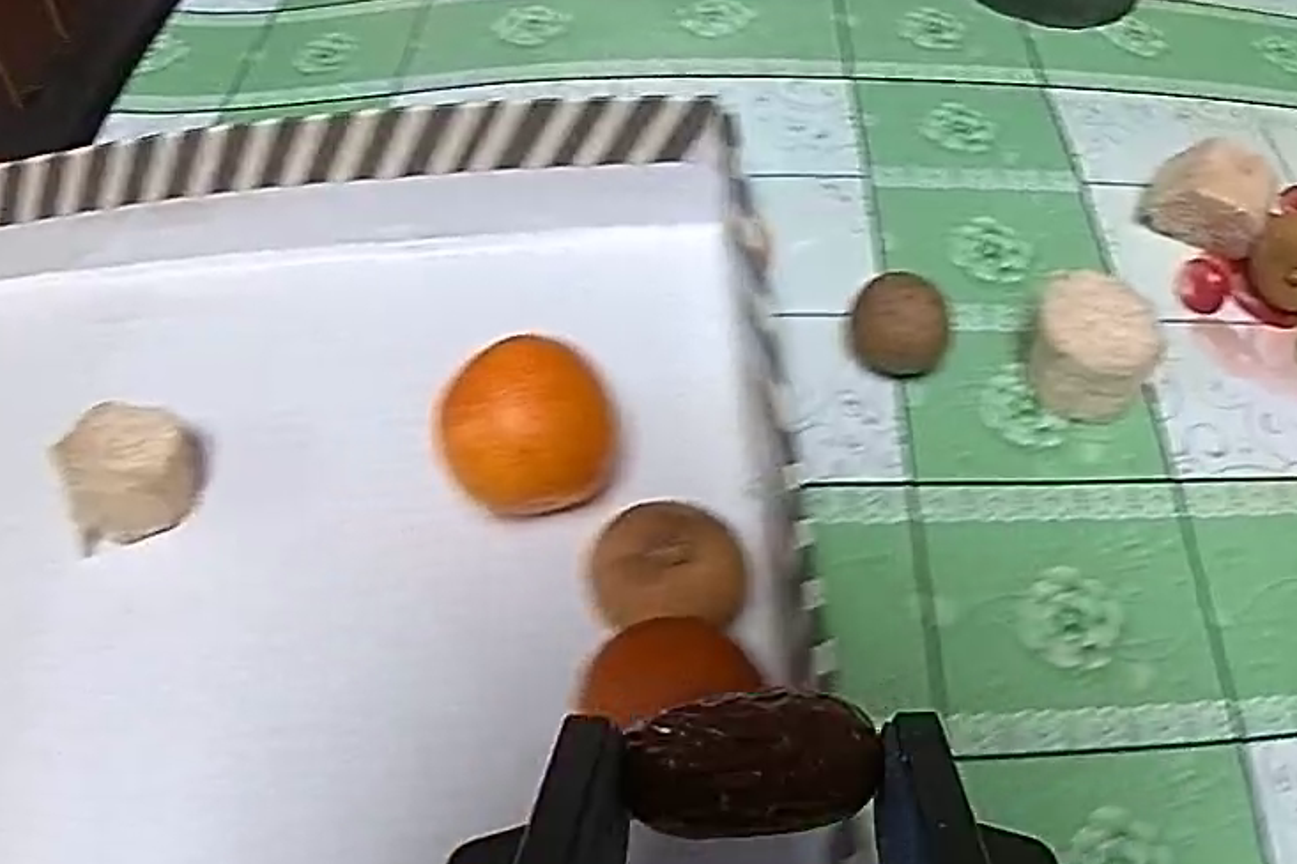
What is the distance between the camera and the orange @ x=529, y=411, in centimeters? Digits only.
19.1
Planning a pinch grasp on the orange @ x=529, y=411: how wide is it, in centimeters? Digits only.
3.2
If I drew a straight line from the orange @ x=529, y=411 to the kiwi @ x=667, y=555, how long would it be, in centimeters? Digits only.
3.7
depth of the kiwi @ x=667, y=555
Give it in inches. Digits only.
7.1
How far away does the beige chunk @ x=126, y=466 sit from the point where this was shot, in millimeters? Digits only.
192
